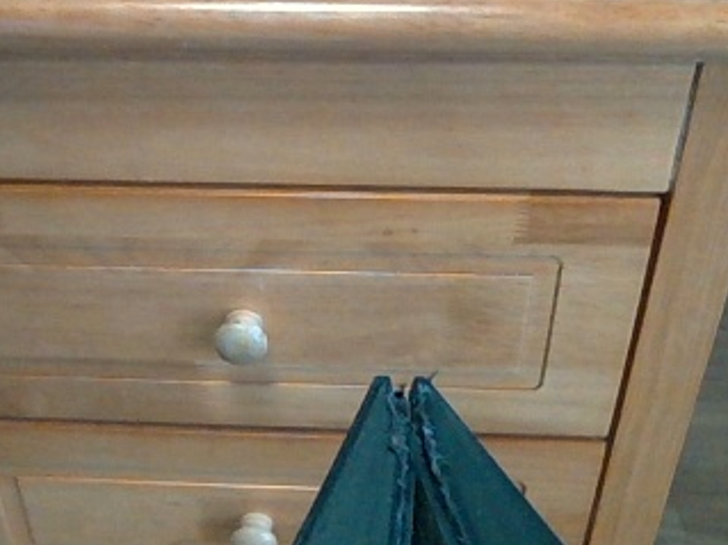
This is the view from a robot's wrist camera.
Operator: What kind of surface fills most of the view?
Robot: The wooden front of some furniture
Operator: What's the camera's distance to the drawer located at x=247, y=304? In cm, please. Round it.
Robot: 45 cm
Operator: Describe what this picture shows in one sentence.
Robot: A dark green gripper with two worn, tapered fingers is held in front of a light wooden chest of drawers with round knobs.
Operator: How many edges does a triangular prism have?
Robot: Nine edges
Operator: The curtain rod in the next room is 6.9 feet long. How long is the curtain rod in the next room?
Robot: The curtain rod is 6.9 feet long.
